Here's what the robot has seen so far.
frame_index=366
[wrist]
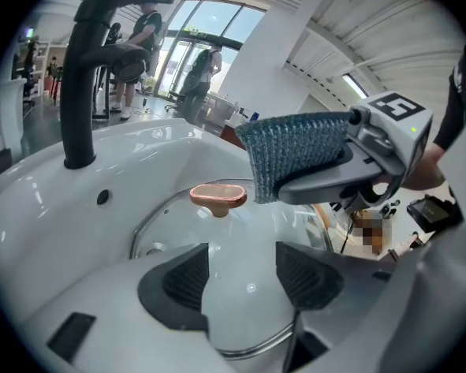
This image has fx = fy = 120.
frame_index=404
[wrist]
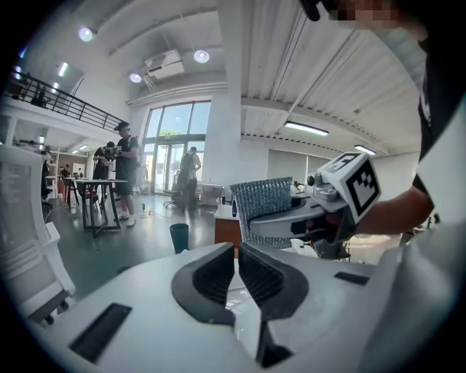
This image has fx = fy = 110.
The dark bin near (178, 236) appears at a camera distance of 1.09 meters.
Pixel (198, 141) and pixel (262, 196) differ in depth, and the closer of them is pixel (262, 196).
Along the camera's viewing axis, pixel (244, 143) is 3.68 meters out.
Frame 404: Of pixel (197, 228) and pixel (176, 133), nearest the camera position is pixel (197, 228).
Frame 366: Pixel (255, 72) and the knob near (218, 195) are 3.83 meters apart.
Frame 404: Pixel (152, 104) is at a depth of 3.62 meters.
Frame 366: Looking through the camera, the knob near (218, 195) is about 0.13 meters away.
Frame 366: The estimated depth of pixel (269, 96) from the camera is 2.69 meters.
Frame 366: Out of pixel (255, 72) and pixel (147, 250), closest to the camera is pixel (147, 250).
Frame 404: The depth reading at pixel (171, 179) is 4.19 meters.
